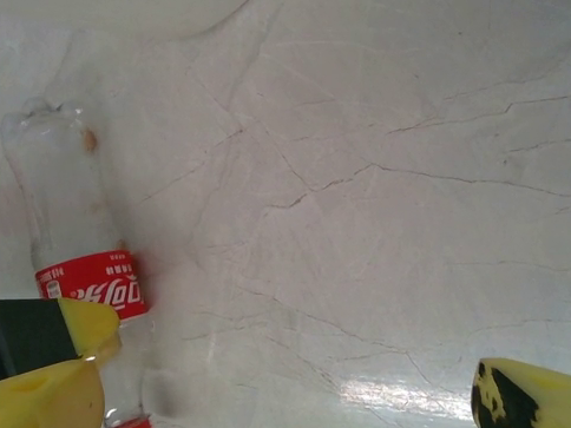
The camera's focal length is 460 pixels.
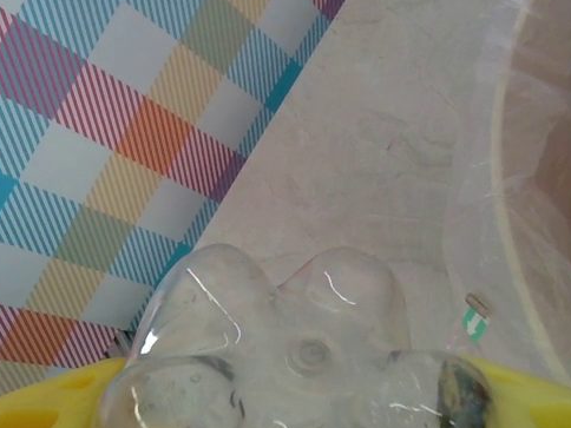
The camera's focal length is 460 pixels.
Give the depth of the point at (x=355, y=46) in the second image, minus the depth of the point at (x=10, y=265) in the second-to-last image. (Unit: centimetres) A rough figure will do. 16 cm
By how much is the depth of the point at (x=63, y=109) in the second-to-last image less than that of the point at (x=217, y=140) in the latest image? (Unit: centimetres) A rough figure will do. 34 cm
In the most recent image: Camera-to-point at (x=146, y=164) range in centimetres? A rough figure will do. 67 cm
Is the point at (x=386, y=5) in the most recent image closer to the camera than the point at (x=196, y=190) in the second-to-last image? Nope
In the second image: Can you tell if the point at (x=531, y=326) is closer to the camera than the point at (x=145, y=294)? Yep
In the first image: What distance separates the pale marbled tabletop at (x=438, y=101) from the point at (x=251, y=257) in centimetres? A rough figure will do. 13 cm
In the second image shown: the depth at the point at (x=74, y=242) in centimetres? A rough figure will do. 65 cm
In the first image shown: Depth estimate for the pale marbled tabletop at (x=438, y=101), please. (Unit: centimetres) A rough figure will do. 19 cm
